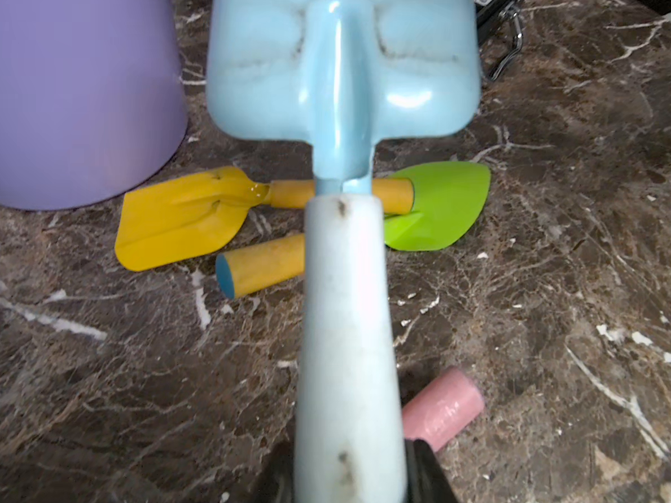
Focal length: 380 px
From where this photo was taken, how far away is point (564,441)? Tell me briefly.
From the viewpoint of this photo, point (564,441) is 21.2 cm away.
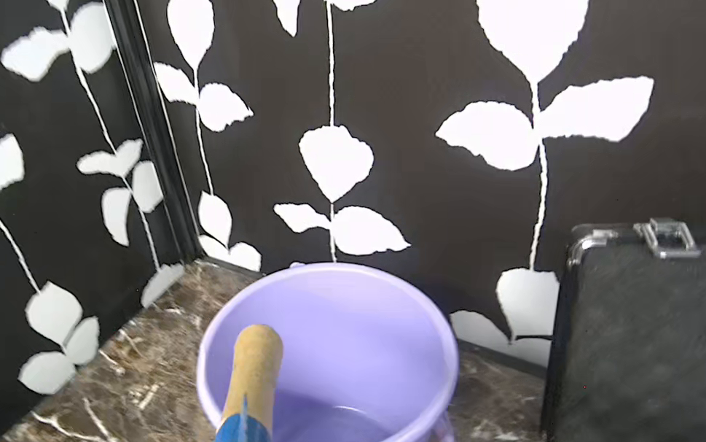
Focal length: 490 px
From where this photo was taken, how far away is point (240,82)? Tell me briefly.
From the viewpoint of this photo, point (240,82) is 63.6 cm away.
